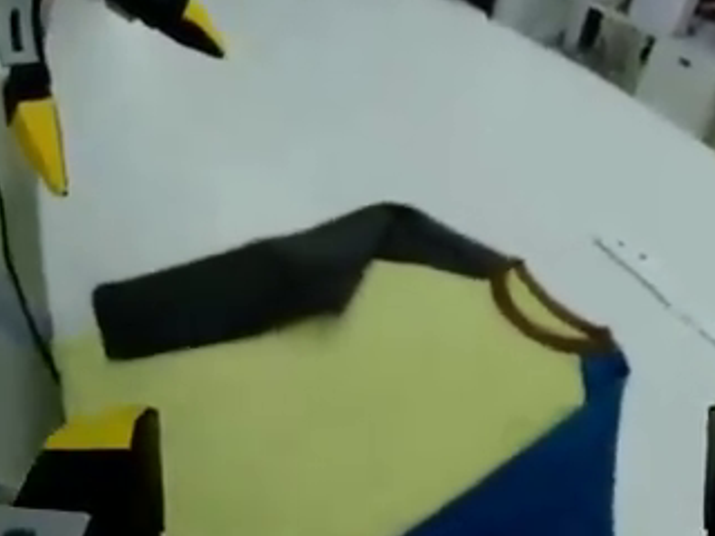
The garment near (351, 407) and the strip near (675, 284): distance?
42.0 cm
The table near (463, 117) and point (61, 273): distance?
61.5 cm
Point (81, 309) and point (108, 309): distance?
2.8 cm
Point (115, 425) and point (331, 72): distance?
78.2 cm
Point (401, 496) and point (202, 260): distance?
27.3 cm
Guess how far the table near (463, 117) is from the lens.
71.8 cm
